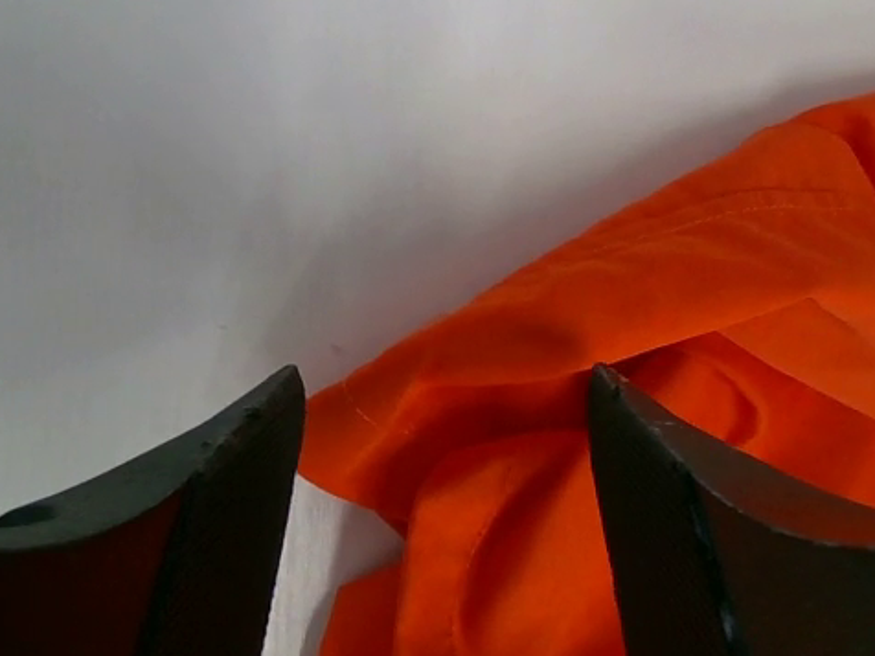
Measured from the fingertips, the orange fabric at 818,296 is 9.5 cm away.
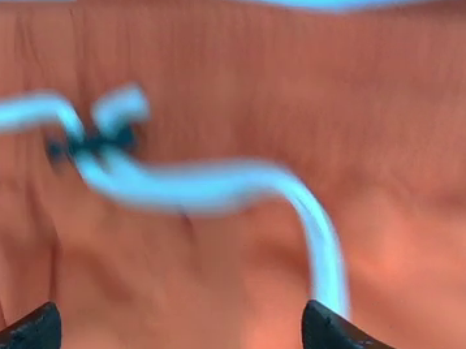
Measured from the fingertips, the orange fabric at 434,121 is 12.1 cm away.
